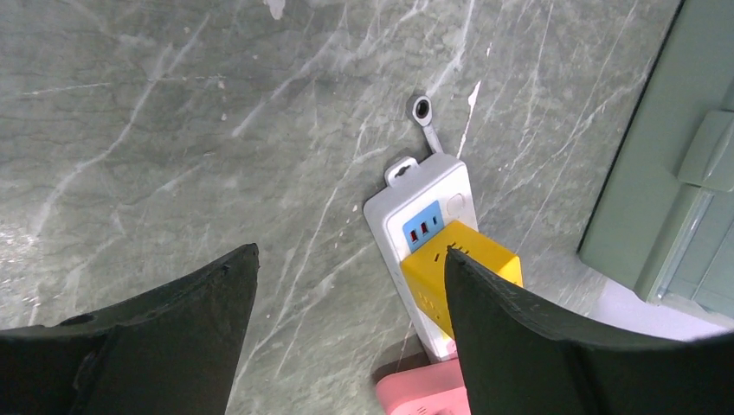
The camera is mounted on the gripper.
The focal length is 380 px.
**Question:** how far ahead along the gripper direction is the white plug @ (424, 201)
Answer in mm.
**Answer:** 90 mm

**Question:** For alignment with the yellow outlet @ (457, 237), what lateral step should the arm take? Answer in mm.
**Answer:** right: 73 mm

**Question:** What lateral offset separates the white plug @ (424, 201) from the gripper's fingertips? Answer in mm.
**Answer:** right: 46 mm

